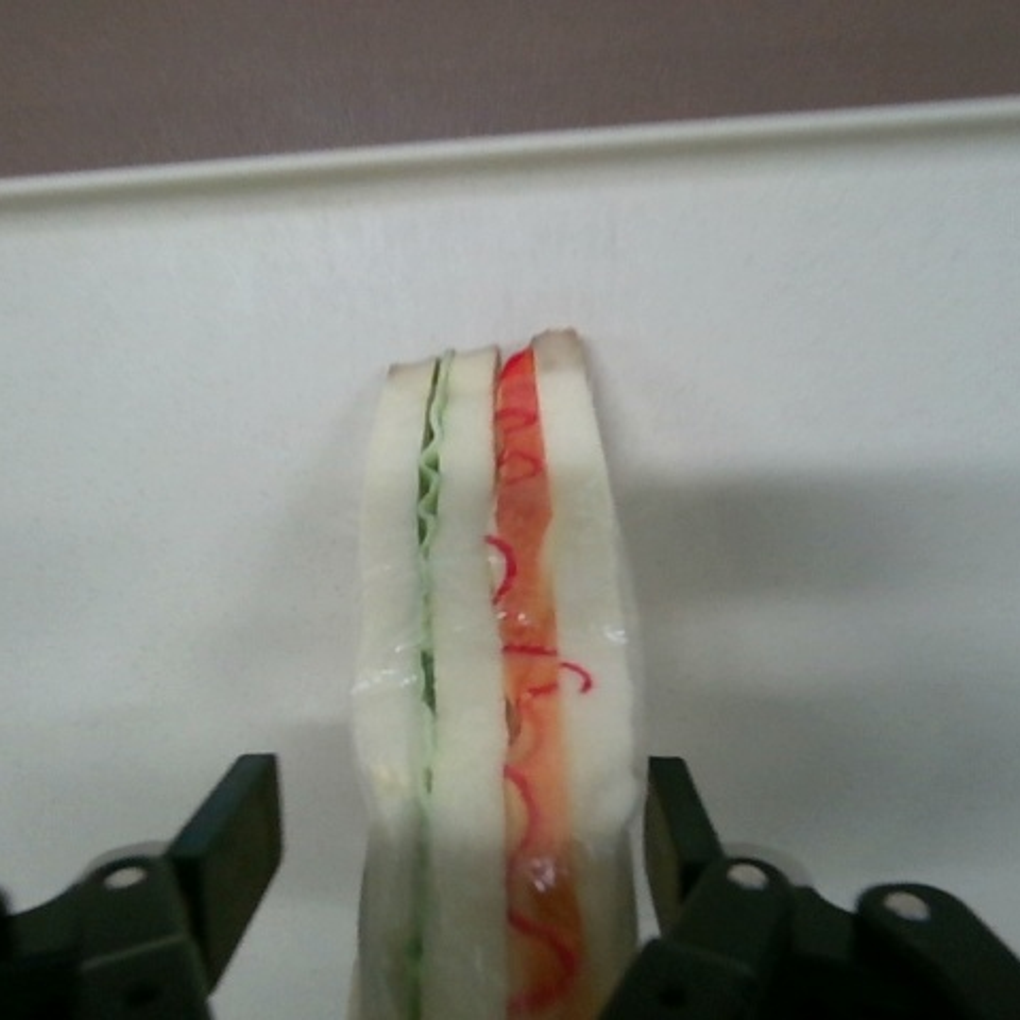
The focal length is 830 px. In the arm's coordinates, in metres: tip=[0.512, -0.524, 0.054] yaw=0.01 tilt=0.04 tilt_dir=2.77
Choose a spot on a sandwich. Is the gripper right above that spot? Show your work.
Sandwich: at (491, 681)
Spot straight below the gripper: (467, 785)
Gap right in the picture ≈ 0.006 m
Gap up in the picture ≈ 0.027 m
Picture right, in the arm's axes = (cos(yaw), sin(yaw)) = (cos(0.01), sin(0.01)) = (1.000, 0.010)
Picture up, in the arm's axes = (-sin(yaw), cos(yaw)) = (-0.010, 1.000)
Move = gap right · picture right + gap up · picture up = 0.006 · (1.000, 0.010) + 0.027 · (-0.010, 1.000) = (0.006, 0.027) m
Goal = tip + move = (0.512, -0.524) + (0.006, 0.027) = (0.518, -0.497) m
Length of the move = √(0.006² + 0.027²) = 0.028 m
Lined up (within 0.02 m)? 0.028 ≥ 0.02, so no
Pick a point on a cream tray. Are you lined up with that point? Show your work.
Cream tray: at (906, 426)
Spot straight below the gripper: (467, 785)
Gap right in the picture ≈ 0.101 m
Gap up in the picture ≈ 0.068 m
Picture right, in the arm's axes = (cos(yaw), sin(yaw)) = (cos(0.01), sin(0.01)) = (1.000, 0.010)
Picture up, in the arm's axes = (-sin(yaw), cos(yaw)) = (-0.010, 1.000)
Move = gap right · picture right + gap up · picture up = 0.101 · (1.000, 0.010) + 0.068 · (-0.010, 1.000) = (0.100, 0.069) m
Goal = tip + move = (0.512, -0.524) + (0.100, 0.069) = (0.612, -0.455) m
Length of the move = √(0.100² + 0.069²) = 0.121 m
Lined up (within 0.02 m)? 0.121 ≥ 0.02, so no
